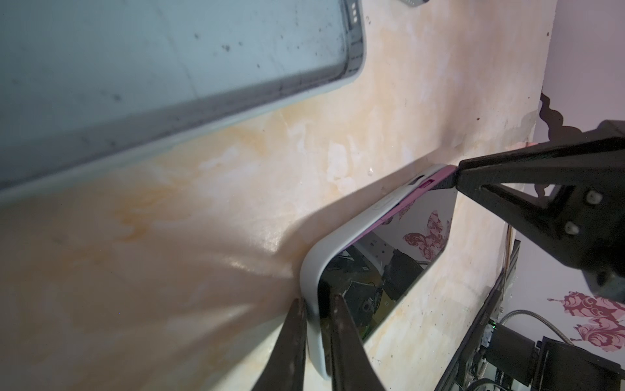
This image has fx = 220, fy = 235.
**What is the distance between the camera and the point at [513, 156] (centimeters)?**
14.6cm

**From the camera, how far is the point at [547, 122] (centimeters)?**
49.0cm

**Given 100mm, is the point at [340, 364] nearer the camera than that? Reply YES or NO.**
YES

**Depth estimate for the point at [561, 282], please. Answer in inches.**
20.9in

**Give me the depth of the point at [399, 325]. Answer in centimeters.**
17.8cm

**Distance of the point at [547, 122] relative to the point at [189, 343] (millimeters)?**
724mm

